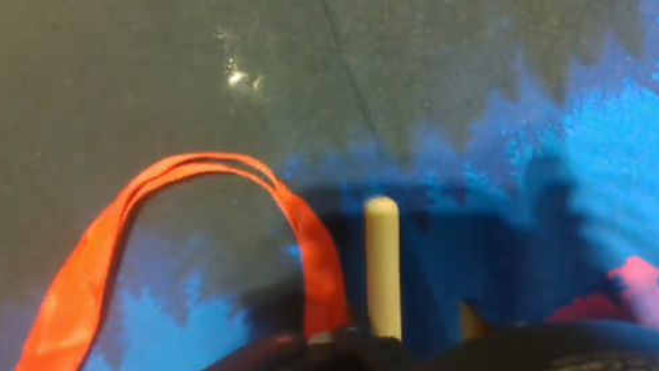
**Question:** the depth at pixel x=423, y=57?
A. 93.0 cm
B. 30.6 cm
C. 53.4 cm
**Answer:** B

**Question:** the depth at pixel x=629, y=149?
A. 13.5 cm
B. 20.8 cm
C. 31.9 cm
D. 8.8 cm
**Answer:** C

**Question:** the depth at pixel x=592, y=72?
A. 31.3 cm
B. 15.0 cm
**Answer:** A

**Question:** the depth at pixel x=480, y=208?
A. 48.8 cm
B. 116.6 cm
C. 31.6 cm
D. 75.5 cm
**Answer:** C

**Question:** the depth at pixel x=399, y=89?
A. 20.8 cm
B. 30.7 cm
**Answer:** B

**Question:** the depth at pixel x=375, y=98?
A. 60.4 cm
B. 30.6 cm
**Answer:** B

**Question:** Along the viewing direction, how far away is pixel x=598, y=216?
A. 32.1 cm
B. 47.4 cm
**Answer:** A

